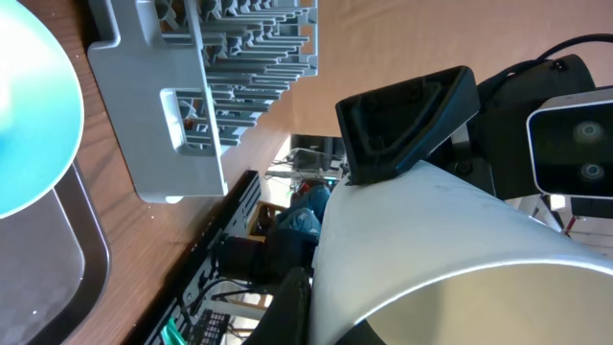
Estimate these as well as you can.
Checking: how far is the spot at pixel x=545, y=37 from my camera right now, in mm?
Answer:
About 696 mm.
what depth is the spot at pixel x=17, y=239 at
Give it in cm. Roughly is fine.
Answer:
Maybe 22 cm.
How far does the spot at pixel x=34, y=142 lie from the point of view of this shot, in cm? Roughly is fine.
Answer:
The spot at pixel x=34, y=142 sits about 19 cm away.
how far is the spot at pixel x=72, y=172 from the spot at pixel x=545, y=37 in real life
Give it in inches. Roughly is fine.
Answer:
~36 in
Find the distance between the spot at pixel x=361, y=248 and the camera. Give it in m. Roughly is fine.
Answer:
Around 0.07 m.
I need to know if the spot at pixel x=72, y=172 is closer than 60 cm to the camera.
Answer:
Yes
